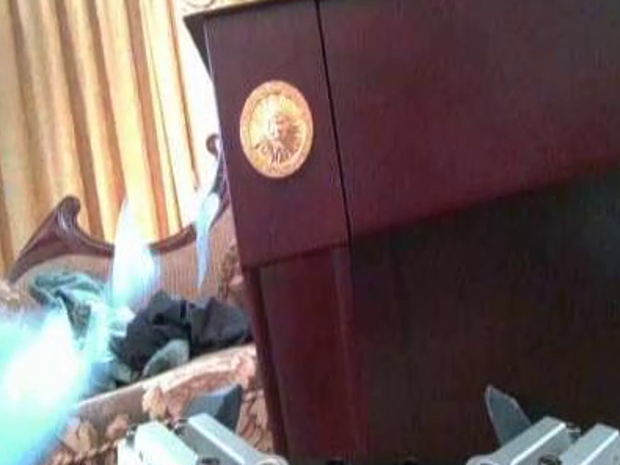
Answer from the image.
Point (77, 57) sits 2533 millimetres from the camera.
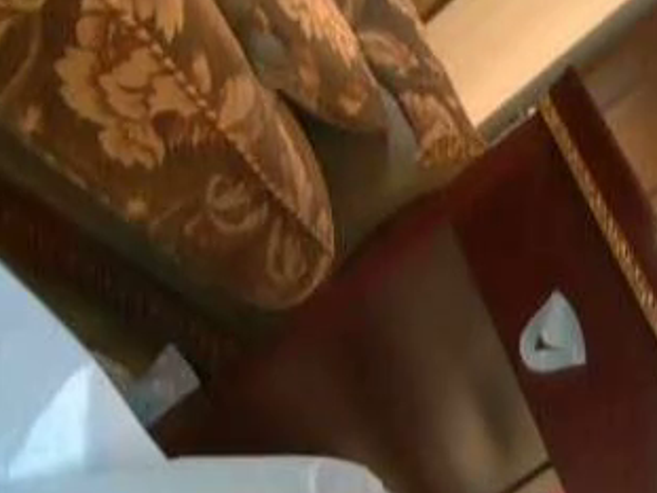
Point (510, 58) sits 2774 millimetres from the camera.
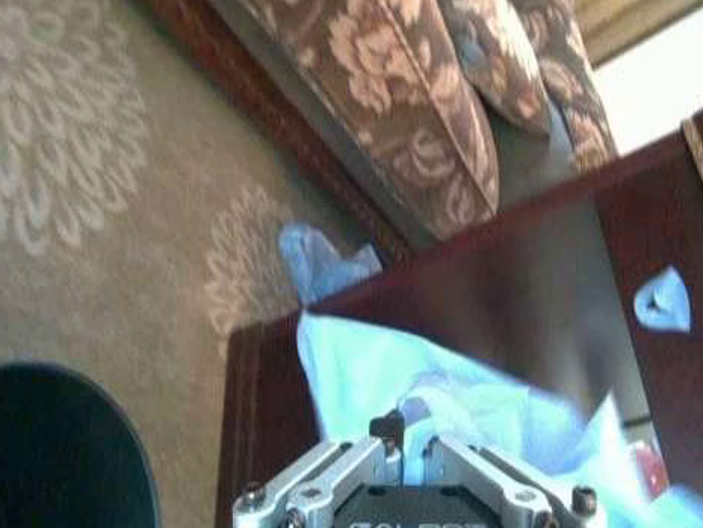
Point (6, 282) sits 642 millimetres from the camera.
